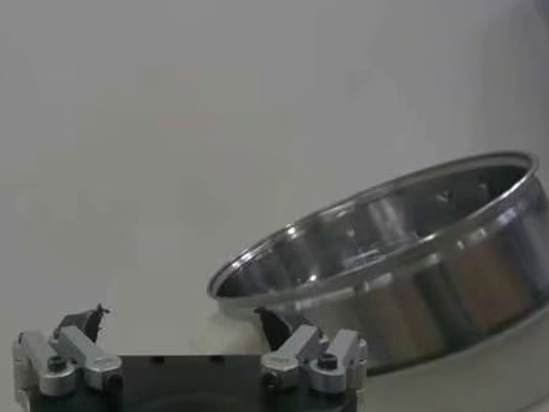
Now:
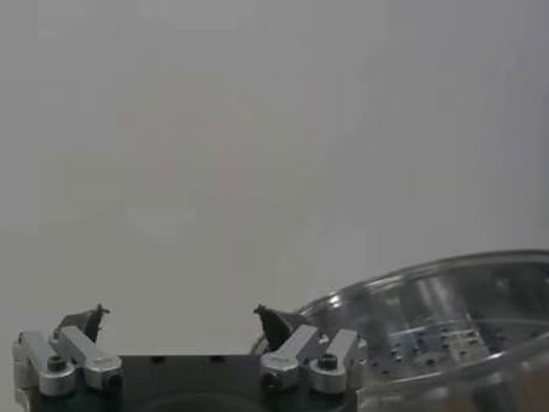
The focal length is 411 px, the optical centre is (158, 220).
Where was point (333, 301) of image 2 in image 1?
[290, 233]
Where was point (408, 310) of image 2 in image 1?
[361, 236]
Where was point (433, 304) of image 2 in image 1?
[383, 226]
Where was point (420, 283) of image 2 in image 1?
[370, 207]
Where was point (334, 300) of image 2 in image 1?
[291, 231]
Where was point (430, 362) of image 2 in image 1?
hidden
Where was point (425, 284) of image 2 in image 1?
[375, 207]
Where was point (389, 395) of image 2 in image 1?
[340, 288]
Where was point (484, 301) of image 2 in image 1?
[429, 217]
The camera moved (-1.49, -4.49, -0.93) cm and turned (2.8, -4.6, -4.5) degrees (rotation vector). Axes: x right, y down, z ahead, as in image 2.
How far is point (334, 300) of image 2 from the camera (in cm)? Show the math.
Match in image 1: (291, 231)
Lens distortion: small
Without the rotation = (291, 231) rotated by (-2.8, 4.6, 4.5) degrees = (327, 264)
Parallax in y = 264 − 300 = -36 px
Pixels from centre = 264 − 220 = 44 px
Depth = (focal length × move down − pixels from centre × move ahead) ÷ parallax = (411 × (-4.49) − 44 × (-0.93)) ÷ (-36) = (-1845.39 − (-40.92)) ÷ (-36) = -1804.47 ÷ (-36) = 50.1 cm
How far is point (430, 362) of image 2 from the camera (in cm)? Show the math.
Match in image 1: hidden, so can't triangulate
Estimated depth ≈ 42.9 cm
